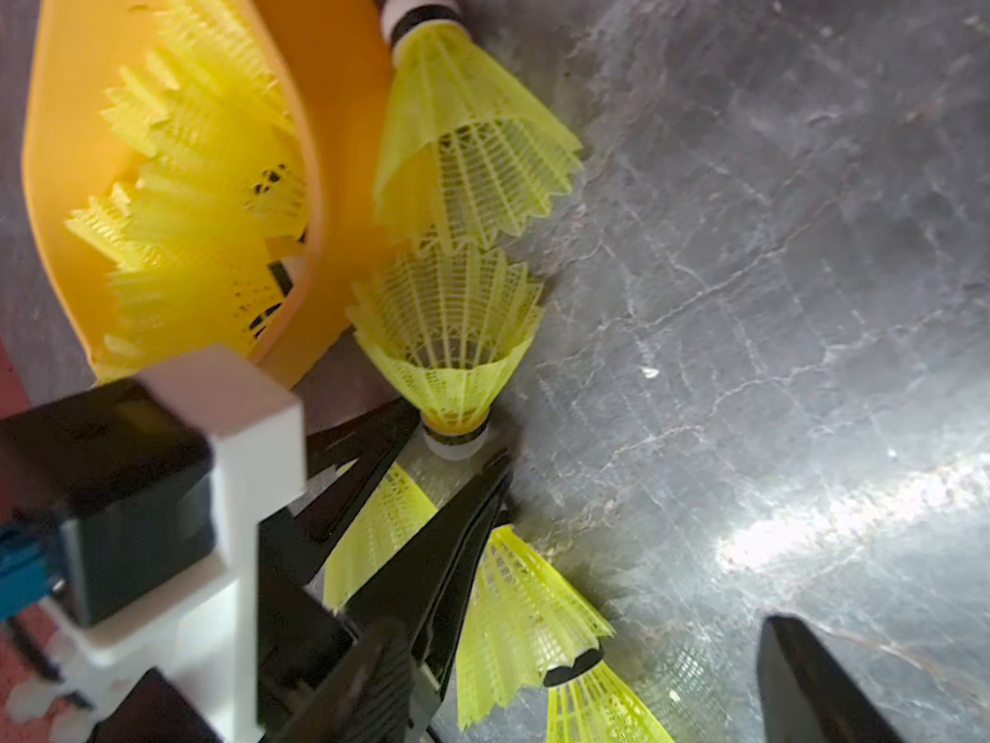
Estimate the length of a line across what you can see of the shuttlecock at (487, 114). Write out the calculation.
True size ≈ 4.8 cm
Edge pixels: (388, 110), (555, 118)
Size in the image = sqrt((555 - 388)^2 + (118 - 110)^2) = 167 px
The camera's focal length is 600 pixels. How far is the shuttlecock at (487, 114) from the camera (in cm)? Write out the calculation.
Distance = focal length * true size / size in the image = 600 * 4.8 / 167 = 17.2 cm
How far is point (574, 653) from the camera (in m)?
0.224
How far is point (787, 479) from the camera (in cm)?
18.5
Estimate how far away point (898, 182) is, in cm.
14.9
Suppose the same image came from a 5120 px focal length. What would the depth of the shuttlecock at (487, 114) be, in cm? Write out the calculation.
Distance = focal length * true size / size in the image = 5120 * 4.8 / 167 = 147.2 cm
